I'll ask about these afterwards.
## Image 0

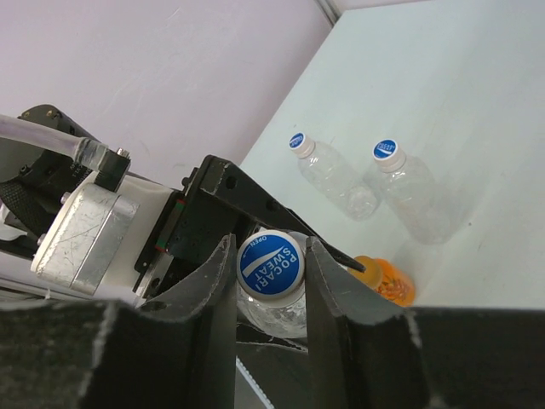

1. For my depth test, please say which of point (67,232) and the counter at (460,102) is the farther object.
counter at (460,102)
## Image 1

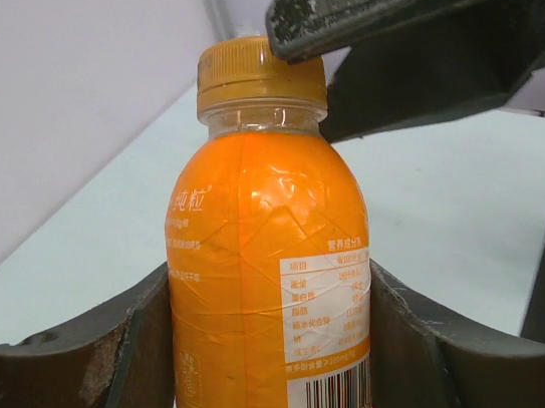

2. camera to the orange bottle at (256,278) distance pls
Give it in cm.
9.5
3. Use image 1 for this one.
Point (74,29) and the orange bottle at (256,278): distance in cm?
69.3
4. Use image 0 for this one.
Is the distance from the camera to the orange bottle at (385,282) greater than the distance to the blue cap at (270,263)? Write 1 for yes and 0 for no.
1
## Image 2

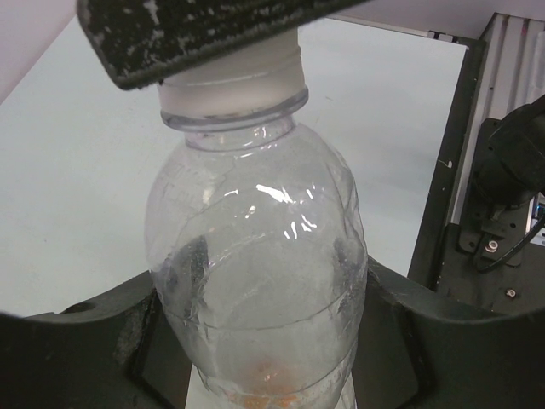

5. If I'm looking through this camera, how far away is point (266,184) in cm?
8.3
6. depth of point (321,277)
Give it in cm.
8.7
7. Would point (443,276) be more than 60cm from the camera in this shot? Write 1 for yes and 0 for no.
0
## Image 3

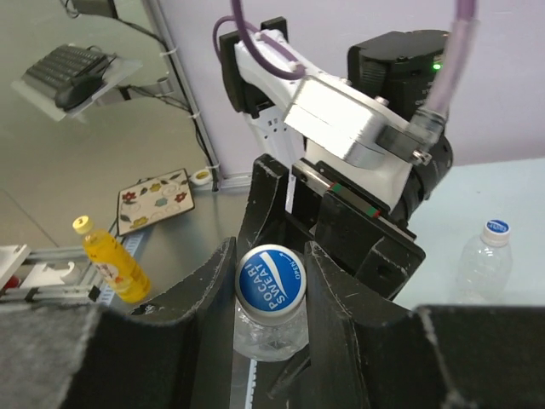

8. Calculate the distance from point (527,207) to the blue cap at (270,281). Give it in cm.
78.5
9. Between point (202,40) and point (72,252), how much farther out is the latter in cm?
11.9
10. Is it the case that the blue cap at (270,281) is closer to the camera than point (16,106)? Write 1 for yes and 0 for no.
1
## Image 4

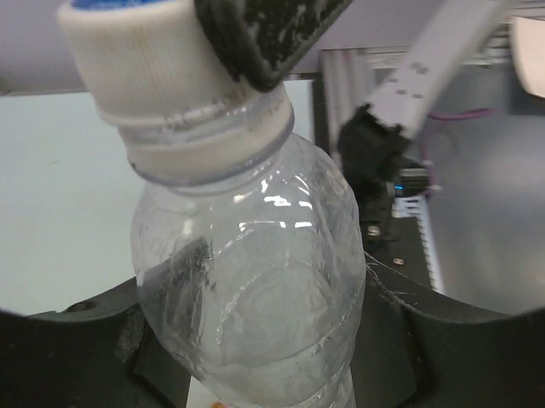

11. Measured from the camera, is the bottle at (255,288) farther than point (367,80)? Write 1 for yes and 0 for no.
0
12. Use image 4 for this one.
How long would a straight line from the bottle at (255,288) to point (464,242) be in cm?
48.4
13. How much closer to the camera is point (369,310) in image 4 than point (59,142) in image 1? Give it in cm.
56.3
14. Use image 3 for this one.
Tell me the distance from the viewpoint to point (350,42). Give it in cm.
71.0
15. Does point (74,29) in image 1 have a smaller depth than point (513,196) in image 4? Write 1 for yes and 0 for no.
0
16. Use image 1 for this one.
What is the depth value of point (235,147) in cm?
10.6
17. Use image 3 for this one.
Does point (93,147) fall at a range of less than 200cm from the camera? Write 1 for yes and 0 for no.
1
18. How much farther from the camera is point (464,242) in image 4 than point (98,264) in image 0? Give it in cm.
33.8
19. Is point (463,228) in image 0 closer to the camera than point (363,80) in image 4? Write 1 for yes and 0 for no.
1
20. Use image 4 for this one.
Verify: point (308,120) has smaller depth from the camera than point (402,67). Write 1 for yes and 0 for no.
0
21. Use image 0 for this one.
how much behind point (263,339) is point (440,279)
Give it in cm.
25.8
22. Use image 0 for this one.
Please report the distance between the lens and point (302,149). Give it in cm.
45.6
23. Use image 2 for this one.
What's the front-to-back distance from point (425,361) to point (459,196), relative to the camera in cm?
35.9
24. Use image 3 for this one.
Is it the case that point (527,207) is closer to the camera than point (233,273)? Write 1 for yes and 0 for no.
0
